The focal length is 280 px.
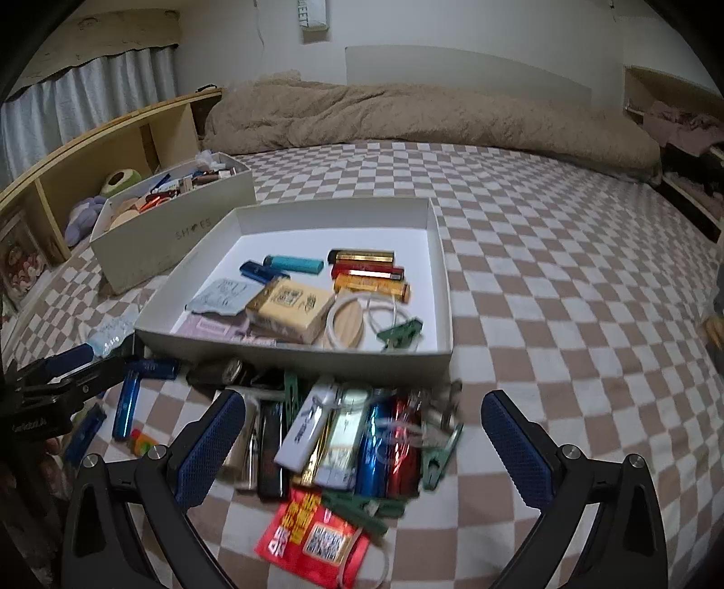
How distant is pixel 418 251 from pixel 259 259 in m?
0.217

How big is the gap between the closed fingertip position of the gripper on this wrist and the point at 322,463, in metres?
0.075

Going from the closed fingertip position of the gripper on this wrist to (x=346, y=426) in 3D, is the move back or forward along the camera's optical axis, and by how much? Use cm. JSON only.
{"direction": "forward", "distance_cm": 5.0}

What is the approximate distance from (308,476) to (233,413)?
9.5 centimetres

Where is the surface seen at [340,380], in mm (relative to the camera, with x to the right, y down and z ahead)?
(-19, 53, 209)

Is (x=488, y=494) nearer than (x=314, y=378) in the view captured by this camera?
Yes

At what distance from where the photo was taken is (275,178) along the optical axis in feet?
2.038

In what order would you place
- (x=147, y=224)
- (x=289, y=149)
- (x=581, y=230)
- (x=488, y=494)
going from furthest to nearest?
(x=289, y=149) → (x=581, y=230) → (x=147, y=224) → (x=488, y=494)

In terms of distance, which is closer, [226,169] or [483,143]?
[226,169]

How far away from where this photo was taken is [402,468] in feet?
0.528

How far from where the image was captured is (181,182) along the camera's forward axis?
390 millimetres

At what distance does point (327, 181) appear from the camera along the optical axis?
57.1 cm

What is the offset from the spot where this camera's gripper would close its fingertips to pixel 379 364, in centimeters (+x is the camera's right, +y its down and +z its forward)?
(0.9, 0.0, 6.1)

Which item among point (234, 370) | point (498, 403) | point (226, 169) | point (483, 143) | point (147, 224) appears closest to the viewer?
point (498, 403)

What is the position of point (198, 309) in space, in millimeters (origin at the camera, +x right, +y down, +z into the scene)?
(-190, -2, 278)

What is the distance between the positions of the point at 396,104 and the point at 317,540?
3.581 ft

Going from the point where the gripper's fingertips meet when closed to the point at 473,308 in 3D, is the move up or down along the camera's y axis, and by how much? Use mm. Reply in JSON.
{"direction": "up", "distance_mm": 39}

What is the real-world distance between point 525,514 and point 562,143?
41.10 inches

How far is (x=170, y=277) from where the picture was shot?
0.280 meters

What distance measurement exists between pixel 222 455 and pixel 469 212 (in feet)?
1.554

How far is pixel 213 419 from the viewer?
0.266 ft

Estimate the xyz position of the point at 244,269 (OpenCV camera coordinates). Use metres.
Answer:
(-0.155, -0.054, 0.332)

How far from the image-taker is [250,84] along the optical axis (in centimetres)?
77.1

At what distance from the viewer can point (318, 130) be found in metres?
0.811

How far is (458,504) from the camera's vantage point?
14.3 cm

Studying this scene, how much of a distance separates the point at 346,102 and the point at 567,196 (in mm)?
785

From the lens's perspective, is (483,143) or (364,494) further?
(483,143)
